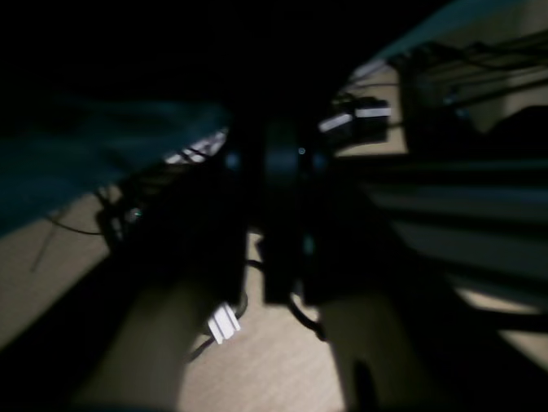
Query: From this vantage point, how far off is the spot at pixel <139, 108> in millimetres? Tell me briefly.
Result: 193 millimeters or so.
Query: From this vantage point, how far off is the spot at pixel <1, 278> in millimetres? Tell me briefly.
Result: 703 millimeters or so.
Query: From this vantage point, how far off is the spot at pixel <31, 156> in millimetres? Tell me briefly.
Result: 175 millimeters or so.
